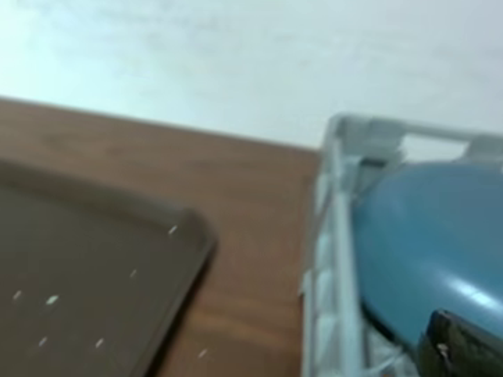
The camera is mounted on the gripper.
Operator: Check the distance from my fingertips to the brown tray at (29, 251).
(A) 151 mm
(B) 314 mm
(C) 651 mm
Robot: (B) 314 mm
